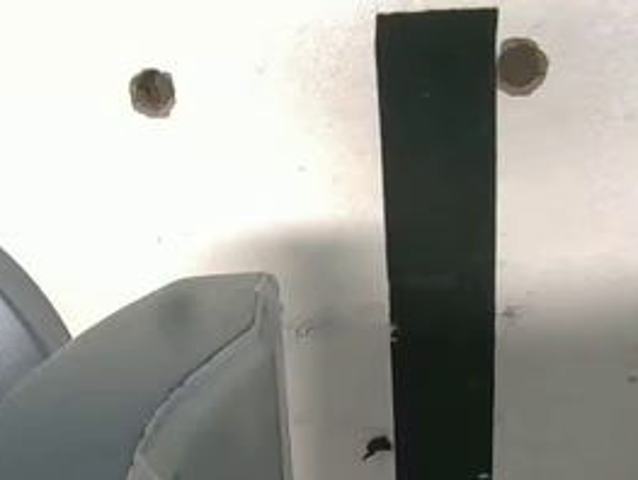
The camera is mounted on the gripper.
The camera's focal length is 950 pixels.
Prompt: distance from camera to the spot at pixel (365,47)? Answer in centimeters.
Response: 16.8 centimeters

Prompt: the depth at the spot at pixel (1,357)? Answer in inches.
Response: 7.2 inches

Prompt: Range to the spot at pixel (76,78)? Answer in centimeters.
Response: 17.6 centimeters

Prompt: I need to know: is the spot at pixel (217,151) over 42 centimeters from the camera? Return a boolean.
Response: false

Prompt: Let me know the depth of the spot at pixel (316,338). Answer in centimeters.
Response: 18.9 centimeters

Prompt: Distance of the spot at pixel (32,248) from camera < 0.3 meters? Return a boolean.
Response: true

